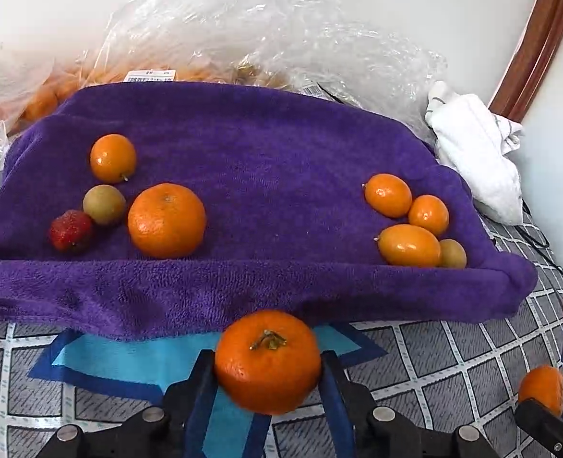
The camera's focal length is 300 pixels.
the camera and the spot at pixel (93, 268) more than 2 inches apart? Yes
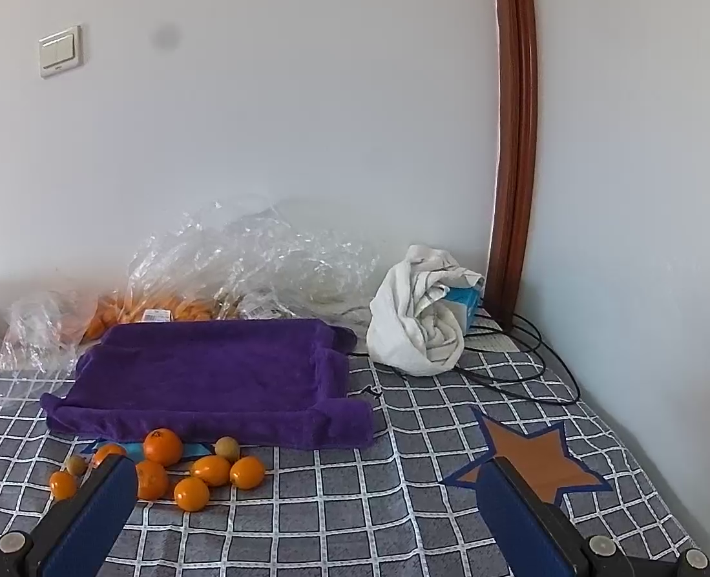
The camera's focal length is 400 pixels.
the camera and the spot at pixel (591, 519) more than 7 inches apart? Yes
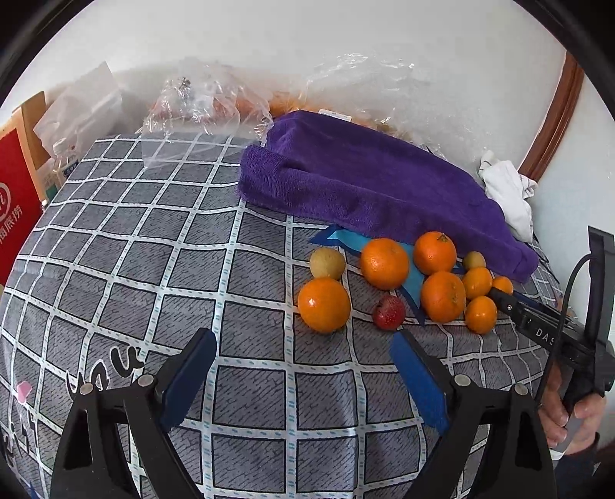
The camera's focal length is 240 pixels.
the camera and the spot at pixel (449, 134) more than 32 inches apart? No
